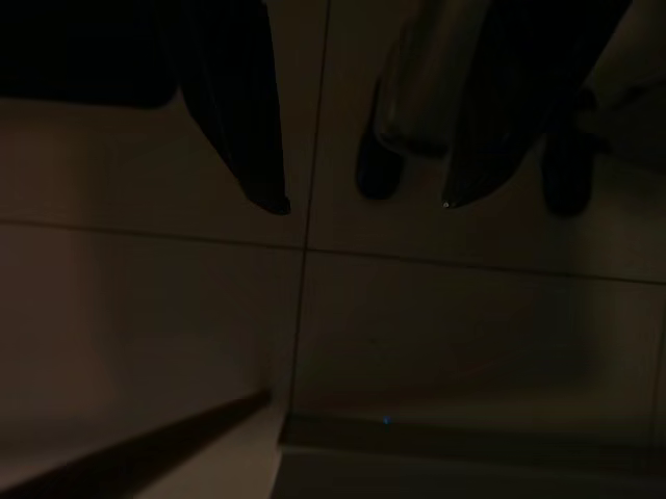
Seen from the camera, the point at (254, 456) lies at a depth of 65 cm.
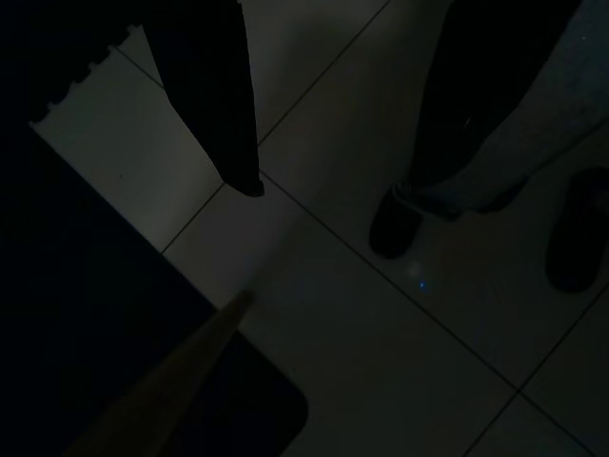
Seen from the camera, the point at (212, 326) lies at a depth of 48 cm.
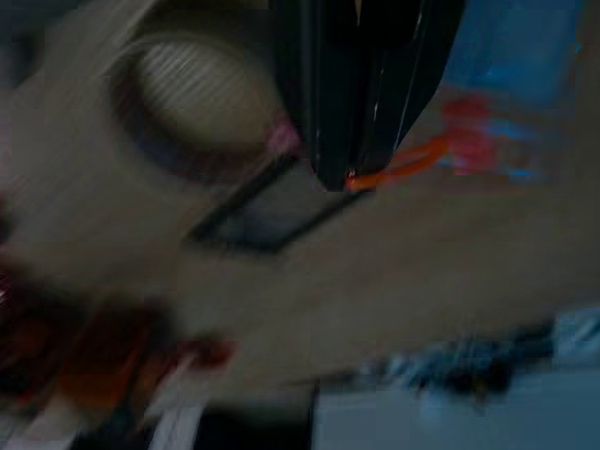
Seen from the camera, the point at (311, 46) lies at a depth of 6 cm.
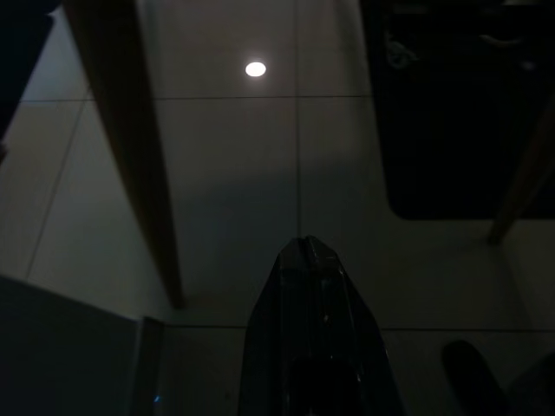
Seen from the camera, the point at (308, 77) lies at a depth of 95 cm.
